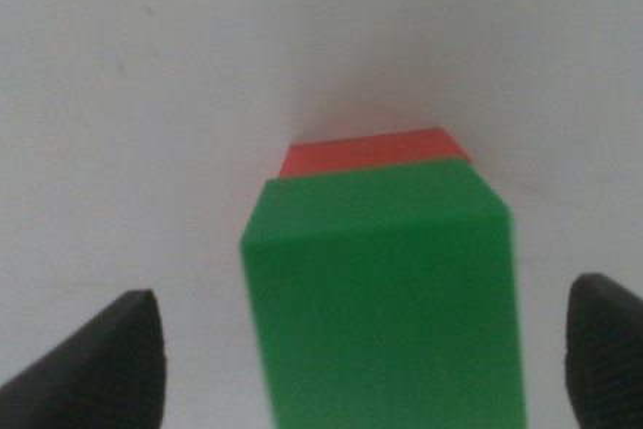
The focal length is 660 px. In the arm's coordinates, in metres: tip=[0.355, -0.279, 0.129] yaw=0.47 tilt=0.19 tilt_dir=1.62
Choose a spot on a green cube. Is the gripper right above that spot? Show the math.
Green cube: pixel (385, 297)
Going straight down, the gripper lands at: (369, 328)
Error right in the image ≈ 0.003 m
Error up in the image ≈ 0.006 m
Image right, in the arm's axes = (cos(yaw), sin(yaw)) = (cos(0.47), sin(0.47)) = (0.892, 0.453)
Image up, in the arm's axes = (-sin(yaw), cos(yaw)) = (-0.453, 0.892)
Move = error right · image right + error up · image up = 0.003 · (0.892, 0.453) + 0.006 · (-0.453, 0.892) = (0.000, 0.007) m
Target = tip + move = (0.355, -0.279) + (0.000, 0.007) = (0.355, -0.272) m
Distance to move = √(0.000² + 0.007²) = 0.007 m
Lined up (within 0.02 m)? 0.007 < 0.02, so yes
